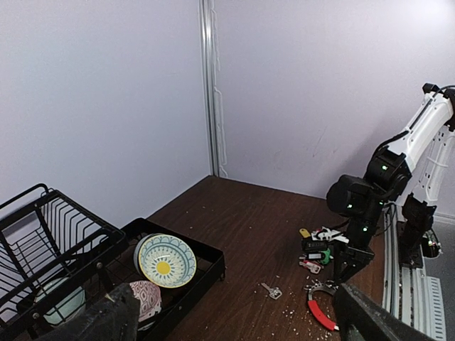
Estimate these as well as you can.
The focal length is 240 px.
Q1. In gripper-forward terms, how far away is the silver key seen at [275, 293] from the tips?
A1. 10.0 inches

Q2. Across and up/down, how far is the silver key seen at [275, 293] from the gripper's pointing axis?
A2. right: 3.2 inches, down: 13.0 inches

